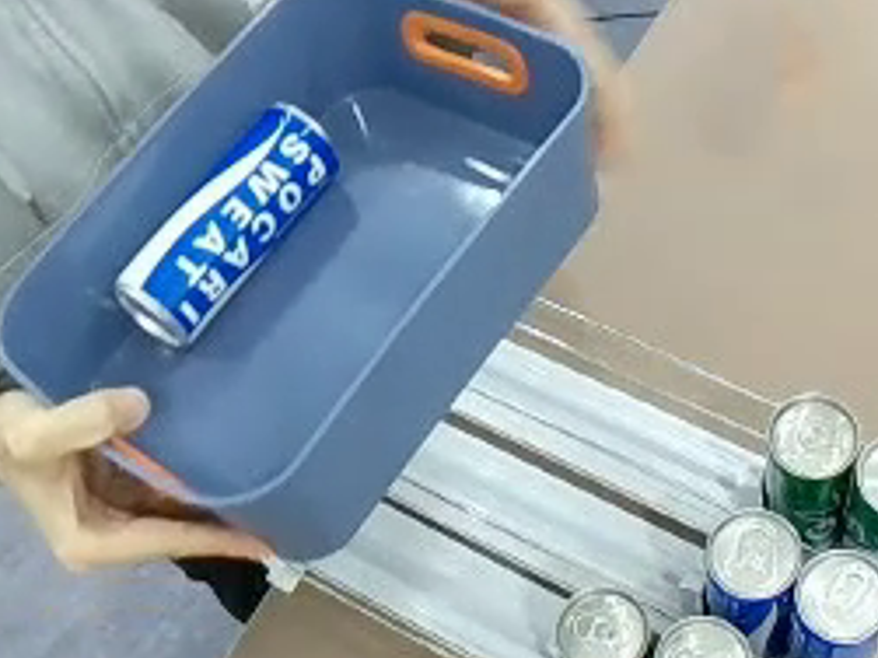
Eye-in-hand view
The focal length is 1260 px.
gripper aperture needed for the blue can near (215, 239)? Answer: 4.9 cm.
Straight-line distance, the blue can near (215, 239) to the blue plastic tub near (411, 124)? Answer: 14.1 cm.
